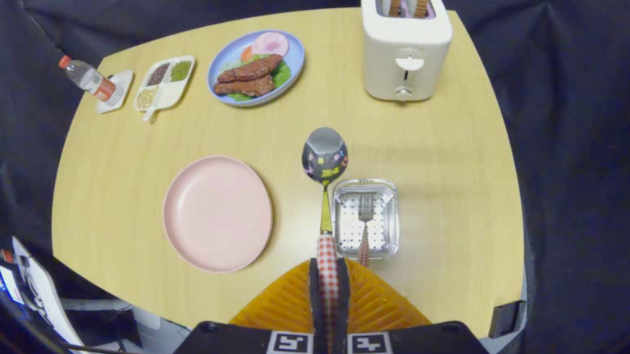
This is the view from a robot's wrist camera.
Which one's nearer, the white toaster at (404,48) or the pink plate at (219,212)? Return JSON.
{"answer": "white toaster"}

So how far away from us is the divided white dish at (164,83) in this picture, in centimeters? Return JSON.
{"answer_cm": 50.0}

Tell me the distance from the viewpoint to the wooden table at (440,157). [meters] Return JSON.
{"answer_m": 0.394}

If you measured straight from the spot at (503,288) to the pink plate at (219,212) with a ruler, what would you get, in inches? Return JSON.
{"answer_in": 19.4}

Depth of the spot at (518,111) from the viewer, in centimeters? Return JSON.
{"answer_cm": 74.3}

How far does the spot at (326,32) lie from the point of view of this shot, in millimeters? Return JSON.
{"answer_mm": 494}

